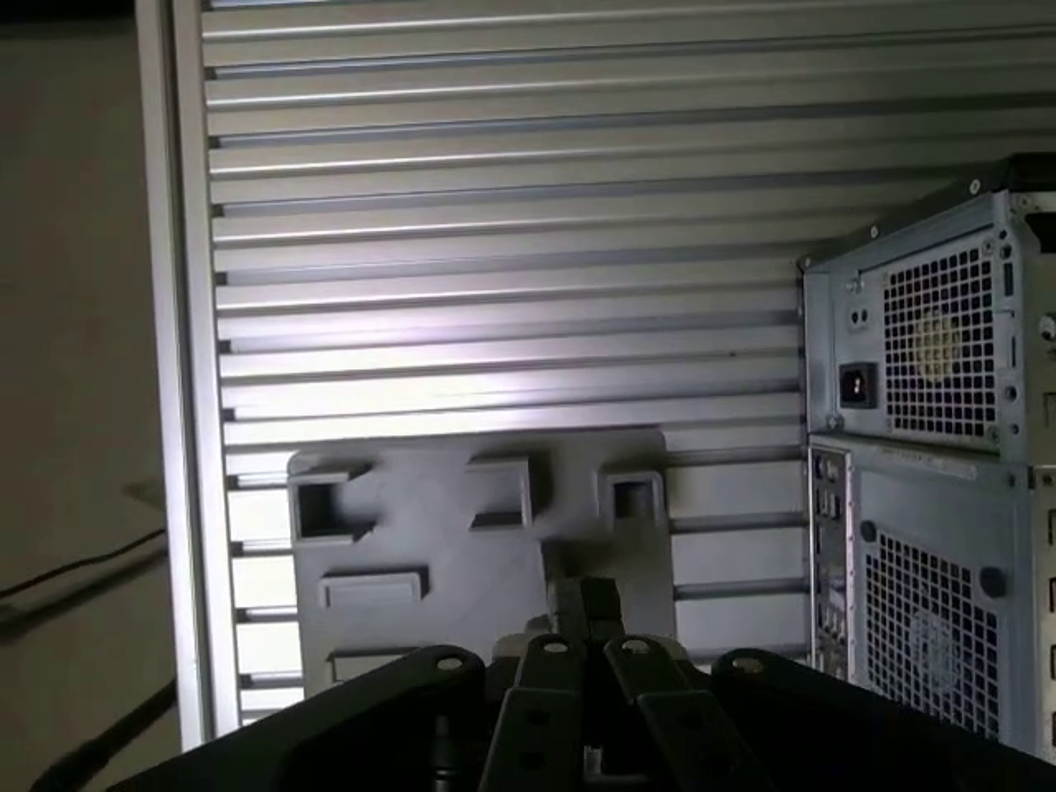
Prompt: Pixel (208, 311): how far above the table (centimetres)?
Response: Approx. 0.0 centimetres

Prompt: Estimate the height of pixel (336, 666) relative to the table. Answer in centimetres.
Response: Approx. 1.6 centimetres

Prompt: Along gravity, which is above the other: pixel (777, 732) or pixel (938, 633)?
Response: Pixel (777, 732)

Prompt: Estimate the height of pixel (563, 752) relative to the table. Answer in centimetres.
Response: Approx. 29.9 centimetres

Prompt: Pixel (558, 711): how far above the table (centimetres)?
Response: Approx. 29.0 centimetres

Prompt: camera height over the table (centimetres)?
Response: Approx. 37.9 centimetres

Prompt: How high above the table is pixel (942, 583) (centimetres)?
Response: Approx. 12.5 centimetres

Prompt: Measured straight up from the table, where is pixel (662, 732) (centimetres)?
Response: Approx. 29.5 centimetres

